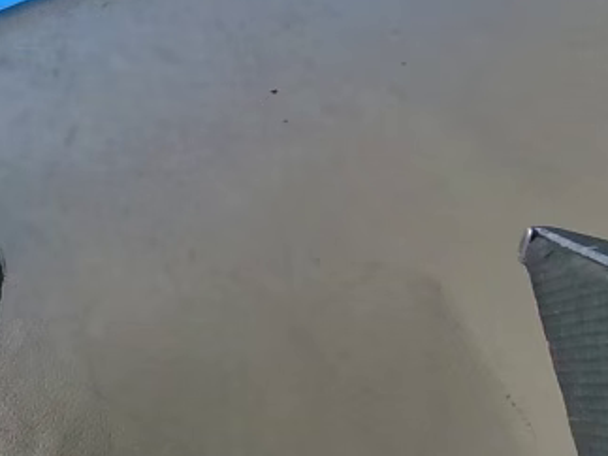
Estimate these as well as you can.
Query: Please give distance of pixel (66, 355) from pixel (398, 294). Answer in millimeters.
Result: approximately 57 millimeters
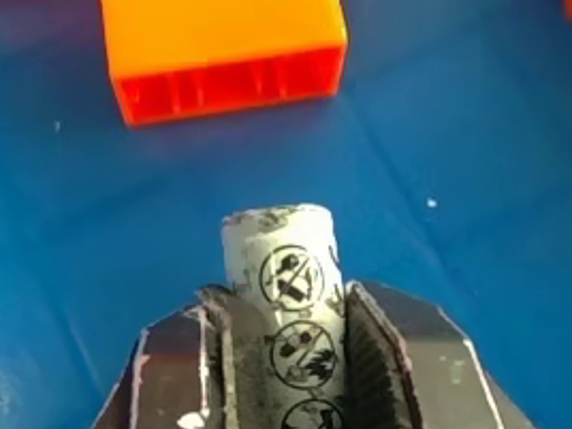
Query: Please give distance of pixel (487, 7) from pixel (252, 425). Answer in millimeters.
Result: approximately 79 millimeters
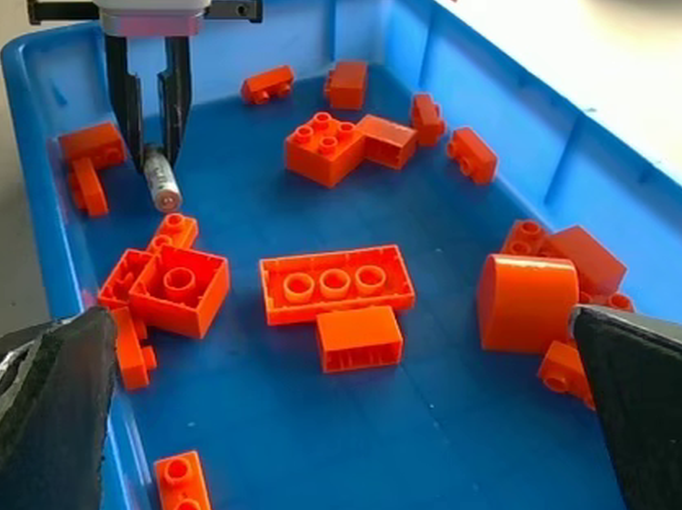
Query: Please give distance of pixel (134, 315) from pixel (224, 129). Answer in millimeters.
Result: approximately 148 millimeters
